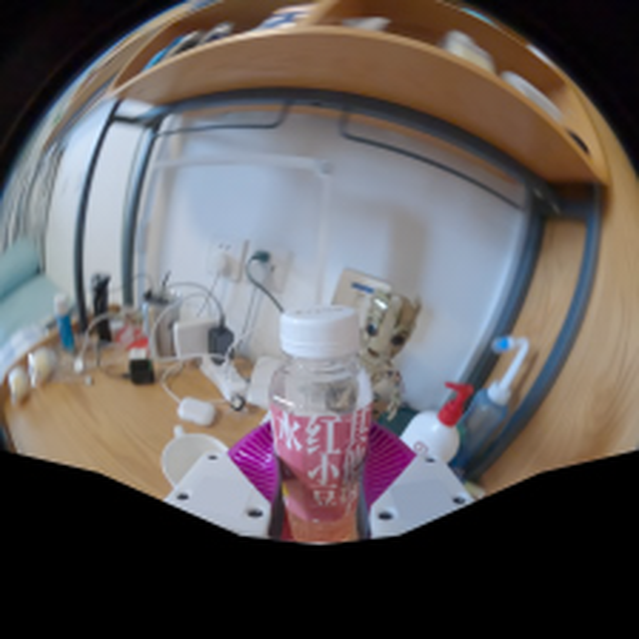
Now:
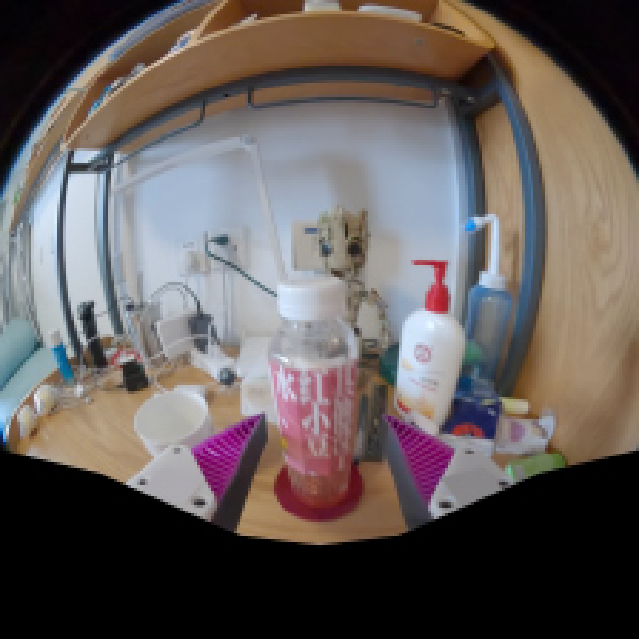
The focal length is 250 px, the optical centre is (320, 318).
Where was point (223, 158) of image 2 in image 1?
[287, 168]
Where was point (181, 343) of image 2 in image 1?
[196, 355]
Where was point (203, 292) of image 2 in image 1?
[228, 298]
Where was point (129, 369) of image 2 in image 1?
[138, 365]
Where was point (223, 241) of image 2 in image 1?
[264, 258]
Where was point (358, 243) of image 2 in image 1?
[403, 336]
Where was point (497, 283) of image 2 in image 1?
[502, 399]
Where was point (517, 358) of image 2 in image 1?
[492, 457]
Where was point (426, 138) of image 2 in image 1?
[494, 222]
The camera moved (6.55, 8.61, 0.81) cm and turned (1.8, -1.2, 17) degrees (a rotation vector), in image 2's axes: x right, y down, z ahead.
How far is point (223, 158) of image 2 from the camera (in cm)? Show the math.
Same point in image 1: (287, 168)
Lens distortion: too large to triangulate
Estimated depth ≈ 39.2 cm
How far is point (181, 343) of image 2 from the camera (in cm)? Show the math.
Same point in image 1: (196, 355)
Lens distortion: too large to triangulate
Estimated depth ≈ 40.4 cm
